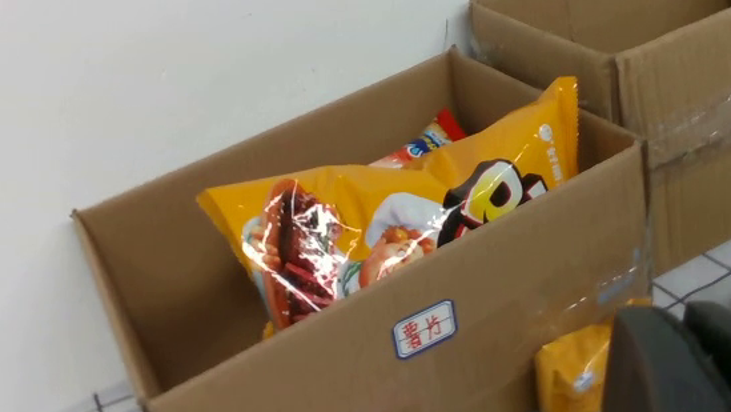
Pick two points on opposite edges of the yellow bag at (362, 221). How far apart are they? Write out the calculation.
Real size ~ 21.4 cm
Opposite edges: (241, 260), (576, 154)
Size in pixels = sqrt((576 - 241)**2 + (260 - 154)**2) = 351 px
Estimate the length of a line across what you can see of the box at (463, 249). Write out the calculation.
Real size ~ 30.3 cm
Opposite edges: (135, 390), (642, 173)
Size in pixels = sqrt((642 - 135)**2 + (390 - 173)**2) = 551 px
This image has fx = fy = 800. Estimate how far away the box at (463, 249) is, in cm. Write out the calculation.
Distance = focal length * real size / size in pixels = 800 * 30.3 / 551 = 44.0 cm
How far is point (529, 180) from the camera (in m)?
0.470
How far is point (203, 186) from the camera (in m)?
0.581
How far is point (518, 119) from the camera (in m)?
0.485
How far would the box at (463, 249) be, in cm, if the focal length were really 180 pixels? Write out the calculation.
Distance = focal length * real size / size in pixels = 180 * 30.3 / 551 = 9.9 cm
